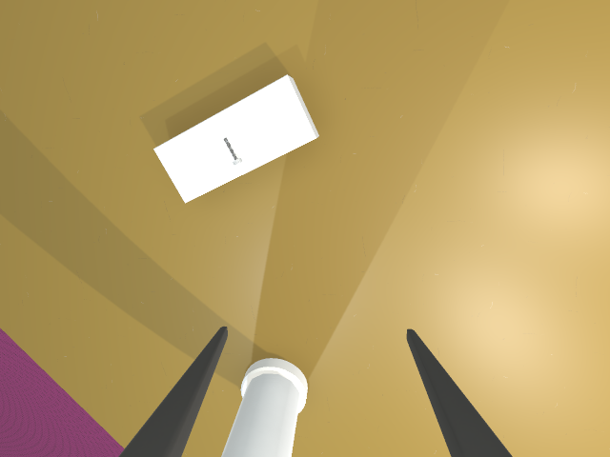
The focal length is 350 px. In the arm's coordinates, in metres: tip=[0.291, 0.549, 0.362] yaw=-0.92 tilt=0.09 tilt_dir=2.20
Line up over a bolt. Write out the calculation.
Bolt: pixel (236, 160)
Going straight down, the gripper lands at: (338, 184)
Gap right in the picture ≈ -0.099 m
Gap up in the picture ≈ 0.033 m
Picture right, in the arm's axes = (cos(yaw), sin(yaw)) = (cos(-0.92), sin(-0.92)) = (0.606, -0.796)
Picture up, in the arm's axes = (-sin(yaw), cos(yaw)) = (0.796, 0.606)
Move = gap right × picture right + gap up × picture up = -0.099 × (0.606, -0.796) + 0.033 × (0.796, 0.606) = (-0.034, 0.099) m
New position = tip + move = (0.291, 0.549) + (-0.034, 0.099) = (0.257, 0.648) m
Distance to move = √((-0.034)² + 0.099²) = 0.105 m
Lined up already (within 0.02 m)? 0.105 ≥ 0.02, so no
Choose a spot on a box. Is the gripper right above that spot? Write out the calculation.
Box: pixel (247, 134)
Going straight down, the gripper lands at: (338, 184)
Gap right in the picture ≈ -0.090 m
Gap up in the picture ≈ 0.057 m
Picture right, in the arm's axes = (cos(yaw), sin(yaw)) = (cos(-0.92), sin(-0.92)) = (0.606, -0.796)
Picture up, in the arm's axes = (-sin(yaw), cos(yaw)) = (0.796, 0.606)
Move = gap right × picture right + gap up × picture up = -0.090 × (0.606, -0.796) + 0.057 × (0.796, 0.606) = (-0.009, 0.106) m
New position = tip + move = (0.291, 0.549) + (-0.009, 0.106) = (0.282, 0.655) m
Distance to move = √((-0.009)² + 0.106²) = 0.106 m
Lined up (within 0.02 m)? 0.106 ≥ 0.02, so no
